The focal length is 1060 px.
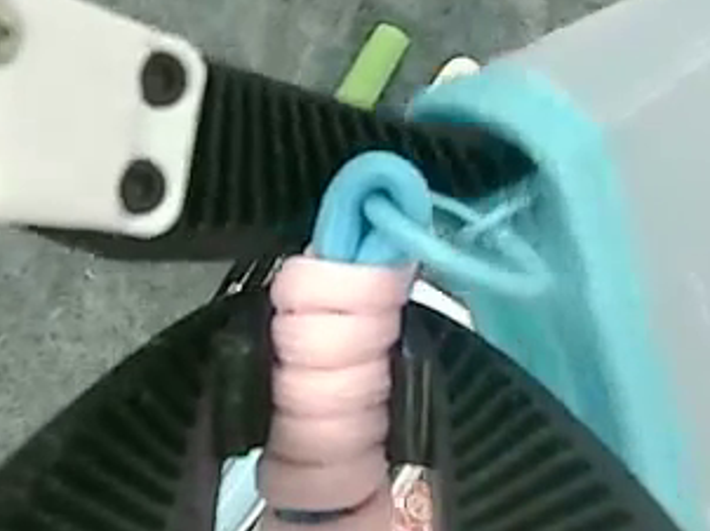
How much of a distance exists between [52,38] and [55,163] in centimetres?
1.2

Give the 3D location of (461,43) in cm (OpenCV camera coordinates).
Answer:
(2.8, -5.8, 27.0)

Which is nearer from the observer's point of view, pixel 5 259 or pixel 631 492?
pixel 631 492

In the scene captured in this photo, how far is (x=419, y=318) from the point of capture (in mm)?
134

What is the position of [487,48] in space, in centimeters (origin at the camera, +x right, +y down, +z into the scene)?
(3.5, -5.7, 27.1)

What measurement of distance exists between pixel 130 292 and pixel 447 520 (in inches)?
7.16

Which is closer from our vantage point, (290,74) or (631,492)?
(631,492)

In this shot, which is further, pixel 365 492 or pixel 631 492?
pixel 365 492

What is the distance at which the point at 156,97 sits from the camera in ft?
0.366

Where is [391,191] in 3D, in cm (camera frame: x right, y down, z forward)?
(0.5, -1.0, 13.7)

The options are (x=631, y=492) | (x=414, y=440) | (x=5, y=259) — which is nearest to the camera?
(x=631, y=492)

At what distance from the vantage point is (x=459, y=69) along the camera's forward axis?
0.269 meters

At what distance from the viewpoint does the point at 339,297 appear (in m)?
0.128

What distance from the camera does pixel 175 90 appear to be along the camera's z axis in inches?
4.45

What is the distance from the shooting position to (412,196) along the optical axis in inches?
5.41

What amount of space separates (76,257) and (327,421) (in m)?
0.153

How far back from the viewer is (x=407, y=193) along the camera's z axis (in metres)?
0.137

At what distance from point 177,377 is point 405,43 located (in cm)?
16.7

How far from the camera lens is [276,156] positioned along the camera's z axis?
13.4cm

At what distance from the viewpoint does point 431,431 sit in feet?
0.394

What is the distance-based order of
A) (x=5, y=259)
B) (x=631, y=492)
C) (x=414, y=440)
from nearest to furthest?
(x=631, y=492), (x=414, y=440), (x=5, y=259)

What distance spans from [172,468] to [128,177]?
0.097ft
